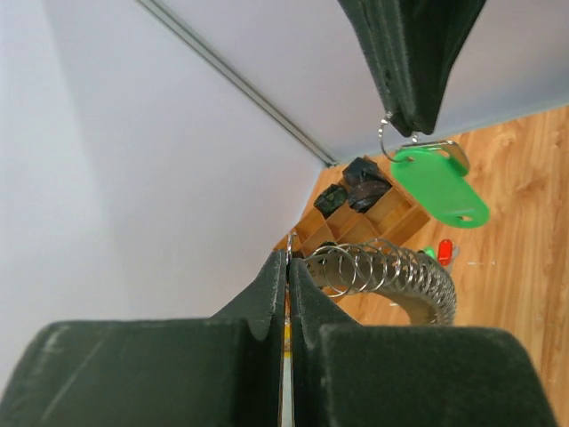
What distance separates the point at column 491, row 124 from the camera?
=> 0.695 meters
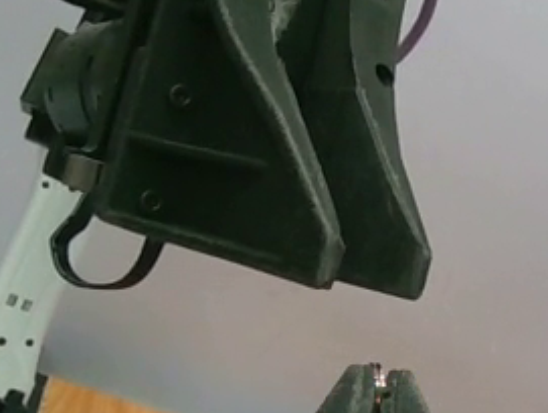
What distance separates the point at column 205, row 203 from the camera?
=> 0.212 meters
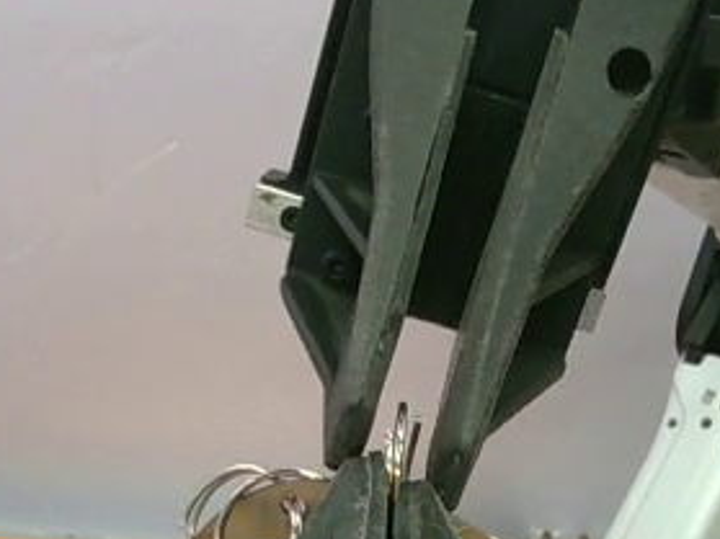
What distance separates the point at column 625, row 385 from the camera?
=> 0.747 meters
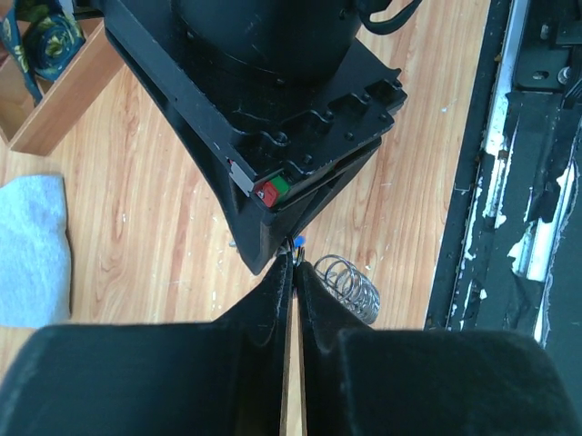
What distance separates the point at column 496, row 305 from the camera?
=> 0.289 meters
